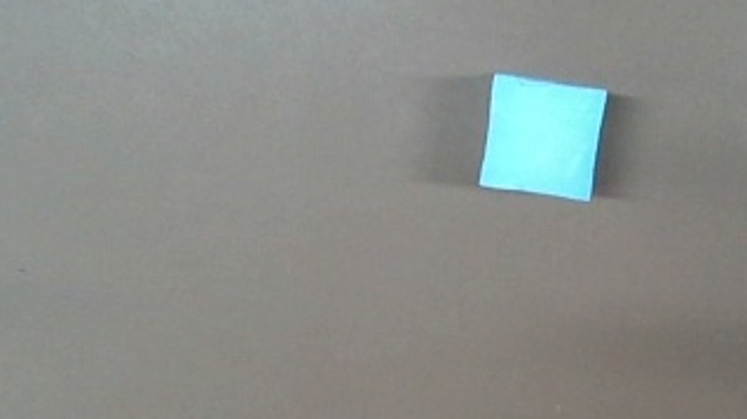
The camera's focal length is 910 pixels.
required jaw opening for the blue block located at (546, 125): 0.06 m
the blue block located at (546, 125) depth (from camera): 0.48 m
